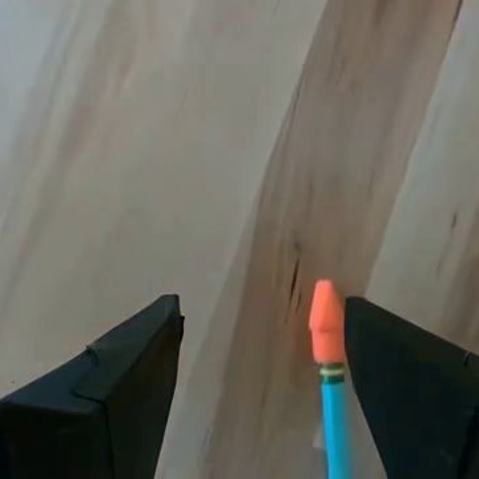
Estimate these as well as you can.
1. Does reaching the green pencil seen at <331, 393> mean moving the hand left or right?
It's right for the green pencil seen at <331, 393>.
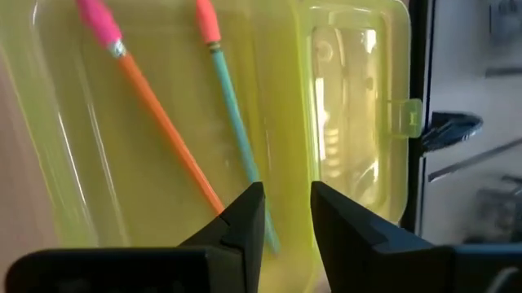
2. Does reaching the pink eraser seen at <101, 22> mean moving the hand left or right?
It's left for the pink eraser seen at <101, 22>.
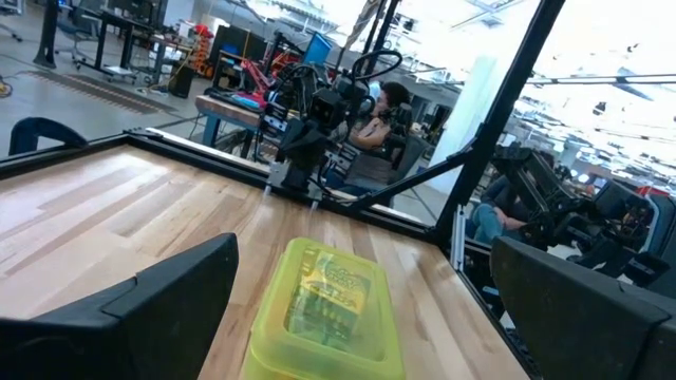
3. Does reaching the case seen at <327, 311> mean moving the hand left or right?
It's left for the case seen at <327, 311>.
